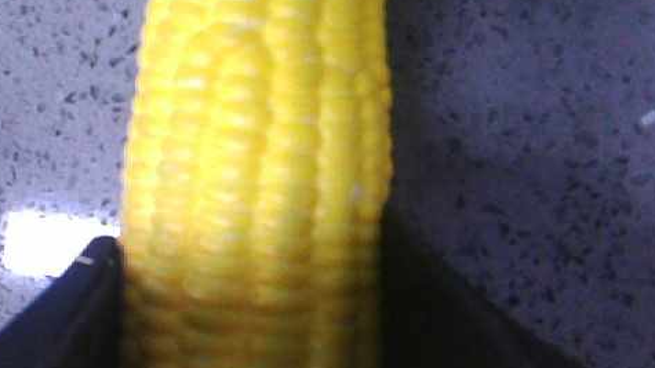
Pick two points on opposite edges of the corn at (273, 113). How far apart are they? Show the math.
Actual size ≈ 4.1 cm
Edges: (132, 112), (389, 114)
Apparent size = √((389 − 132)² + (114 − 112)²) = 257 px
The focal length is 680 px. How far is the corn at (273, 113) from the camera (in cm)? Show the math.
Depth = focal length × actual size / apparent size = 680 × 4.1 / 257 = 10.8 cm
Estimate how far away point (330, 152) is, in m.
0.099
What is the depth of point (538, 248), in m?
0.134
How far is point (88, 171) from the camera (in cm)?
15.0
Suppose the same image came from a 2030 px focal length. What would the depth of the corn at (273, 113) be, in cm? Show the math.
Depth = focal length × actual size / apparent size = 2030 × 4.1 / 257 = 32.4 cm
